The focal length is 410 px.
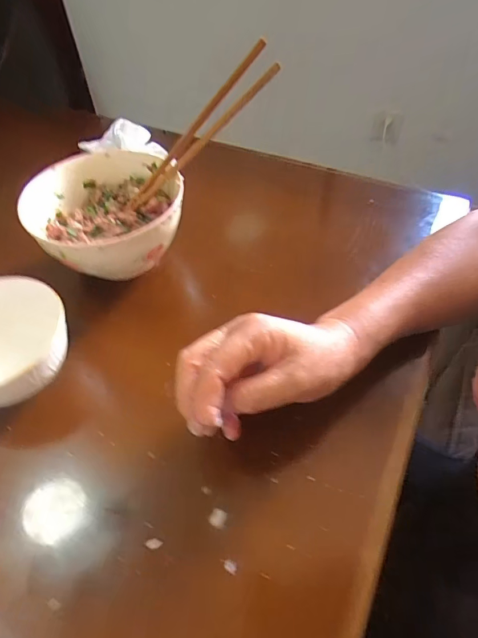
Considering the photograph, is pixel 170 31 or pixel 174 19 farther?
pixel 170 31

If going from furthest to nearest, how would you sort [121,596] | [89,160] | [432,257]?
[89,160] → [432,257] → [121,596]

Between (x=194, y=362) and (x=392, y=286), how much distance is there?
0.182 metres

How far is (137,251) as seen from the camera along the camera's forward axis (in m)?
0.369

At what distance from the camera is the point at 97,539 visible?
0.995 feet

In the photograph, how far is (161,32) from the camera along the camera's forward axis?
24.40 inches

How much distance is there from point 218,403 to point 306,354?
0.065 meters

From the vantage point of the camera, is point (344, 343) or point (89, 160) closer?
point (344, 343)

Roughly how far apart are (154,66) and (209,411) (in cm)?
71.3

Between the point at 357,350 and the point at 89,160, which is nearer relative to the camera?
the point at 357,350

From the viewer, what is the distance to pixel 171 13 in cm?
53.7

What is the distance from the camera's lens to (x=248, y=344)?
0.257m

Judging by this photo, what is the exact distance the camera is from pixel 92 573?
29.1cm

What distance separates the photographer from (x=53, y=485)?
0.319 m

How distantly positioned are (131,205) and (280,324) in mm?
232

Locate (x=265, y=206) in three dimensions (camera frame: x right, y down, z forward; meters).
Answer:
(0.033, -0.138, 0.504)

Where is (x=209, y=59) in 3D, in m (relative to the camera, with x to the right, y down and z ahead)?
(-0.045, -0.397, 0.627)

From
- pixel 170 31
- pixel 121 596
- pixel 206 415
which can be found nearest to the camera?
pixel 206 415

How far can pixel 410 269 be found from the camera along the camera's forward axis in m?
0.348

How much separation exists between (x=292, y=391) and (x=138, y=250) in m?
0.197

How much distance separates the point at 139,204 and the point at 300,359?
24.7cm

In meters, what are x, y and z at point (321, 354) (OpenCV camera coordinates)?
(0.055, 0.024, 0.272)

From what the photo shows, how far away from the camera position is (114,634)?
10.56 inches
